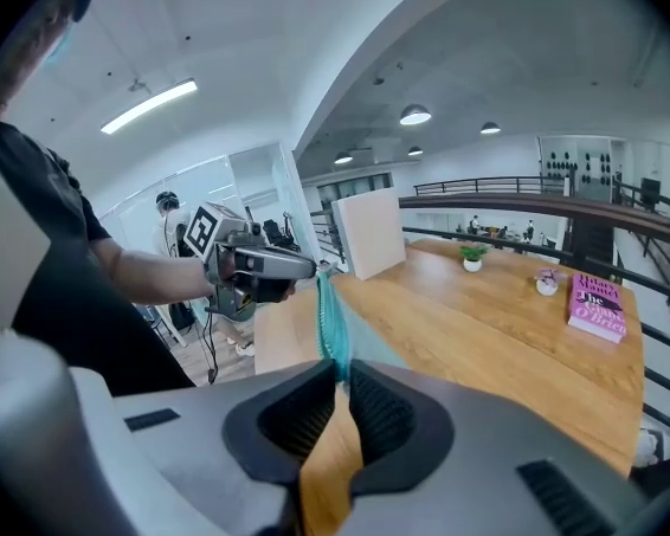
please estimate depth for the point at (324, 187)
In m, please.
5.31

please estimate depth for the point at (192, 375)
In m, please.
1.44

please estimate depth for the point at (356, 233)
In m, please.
0.64

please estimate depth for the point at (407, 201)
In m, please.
1.10

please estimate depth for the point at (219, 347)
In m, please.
1.74

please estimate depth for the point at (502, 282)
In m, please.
0.42

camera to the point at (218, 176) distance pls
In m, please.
2.59

